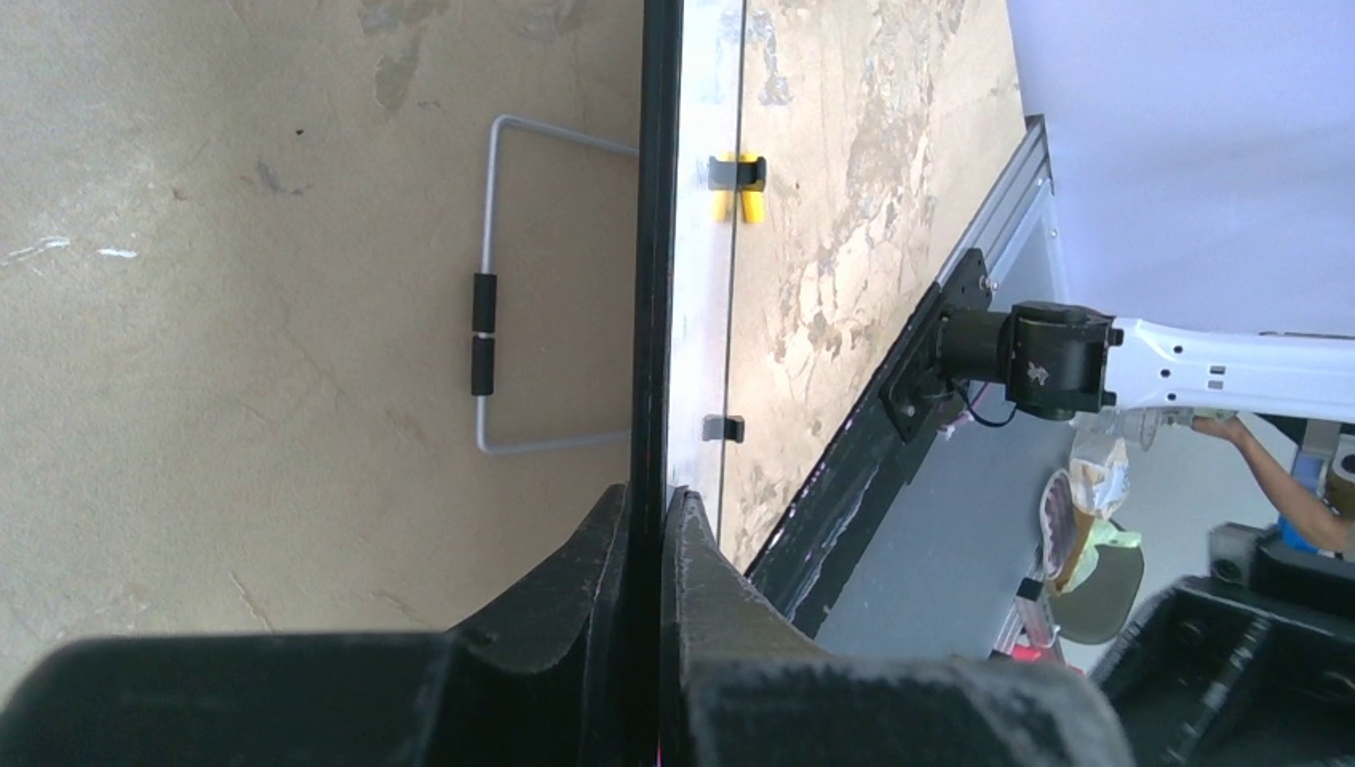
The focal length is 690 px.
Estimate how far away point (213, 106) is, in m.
0.232
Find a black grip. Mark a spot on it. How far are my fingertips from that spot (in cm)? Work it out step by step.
Where the fingertips would meet: at (651, 502), depth ≈ 14.8 cm
Black grip: at (484, 328), depth ≈ 31.4 cm
Forward = object depth - fingertip depth = 31.4 - 14.8 = 16.6 cm
Right of the fingertips ≈ -8.5 cm
Down from the fingertips ≈ -5.2 cm
Distance = √(forward² + right² + down²) = √(16.6² + (-8.5)² + (-5.2)²) = 19.4 cm
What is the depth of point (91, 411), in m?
0.221
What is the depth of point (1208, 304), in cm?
77.4
